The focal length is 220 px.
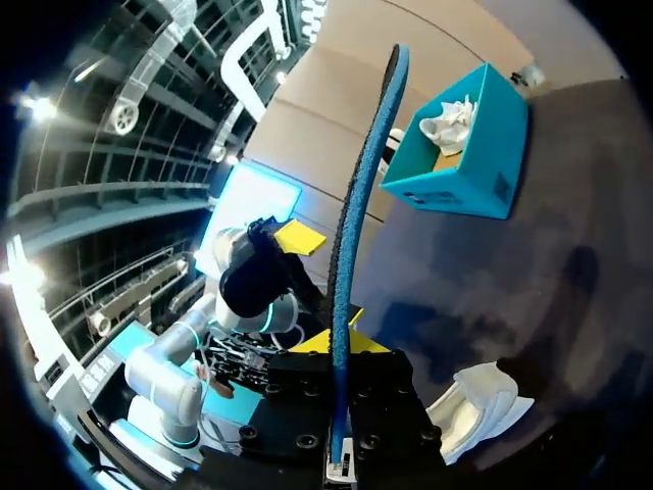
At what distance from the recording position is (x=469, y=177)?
0.261 m

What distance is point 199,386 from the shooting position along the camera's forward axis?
32.0cm

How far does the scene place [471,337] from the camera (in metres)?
0.274

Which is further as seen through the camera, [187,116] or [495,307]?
[187,116]

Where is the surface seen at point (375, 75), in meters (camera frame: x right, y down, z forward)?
(0.348, -1.758, 1.594)

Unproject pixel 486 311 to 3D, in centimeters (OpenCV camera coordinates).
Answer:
(22.6, 9.5, 27.0)

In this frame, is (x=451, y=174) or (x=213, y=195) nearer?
(x=451, y=174)

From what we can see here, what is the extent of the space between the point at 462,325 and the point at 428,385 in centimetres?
12.4

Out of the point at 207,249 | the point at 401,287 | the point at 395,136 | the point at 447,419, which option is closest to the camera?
the point at 447,419

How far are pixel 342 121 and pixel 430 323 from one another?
6.239 ft

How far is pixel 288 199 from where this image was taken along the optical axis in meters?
1.737

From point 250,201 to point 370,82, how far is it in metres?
1.629

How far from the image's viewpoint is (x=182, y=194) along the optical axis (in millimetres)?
4594

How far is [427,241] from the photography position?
51.9 cm

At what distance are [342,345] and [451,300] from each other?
350 mm

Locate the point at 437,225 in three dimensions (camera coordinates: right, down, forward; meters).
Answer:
(0.242, -0.065, 0.501)

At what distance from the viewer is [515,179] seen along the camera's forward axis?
27.5 centimetres

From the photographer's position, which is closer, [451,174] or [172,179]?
[451,174]

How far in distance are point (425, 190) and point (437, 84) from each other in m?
1.991

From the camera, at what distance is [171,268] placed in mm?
4787

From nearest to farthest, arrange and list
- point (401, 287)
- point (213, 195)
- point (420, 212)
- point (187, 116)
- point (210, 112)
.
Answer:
point (401, 287)
point (420, 212)
point (187, 116)
point (210, 112)
point (213, 195)

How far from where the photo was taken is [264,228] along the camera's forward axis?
0.711 feet

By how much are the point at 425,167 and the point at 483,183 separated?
38.9cm
